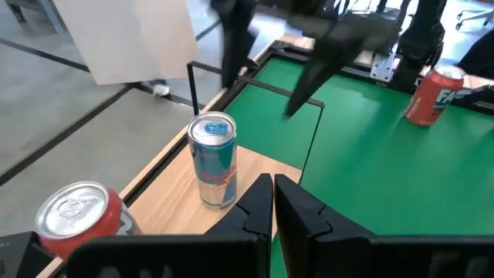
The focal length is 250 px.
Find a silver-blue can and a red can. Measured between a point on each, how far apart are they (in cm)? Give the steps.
Silver-blue can: pixel (214, 157), depth ≈ 26.7 cm
Red can: pixel (77, 212), depth ≈ 21.2 cm
Difference across the image ≈ 11.8 cm
Depth difference = 26.7 − 21.2 = 5.5 cm
Total distance = √(difference across the image² + depth difference²) = √(11.8² + 5.5²) = 13.0 cm
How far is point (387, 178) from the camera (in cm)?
45.5
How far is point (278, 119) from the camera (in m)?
0.56
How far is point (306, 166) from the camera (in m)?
0.47
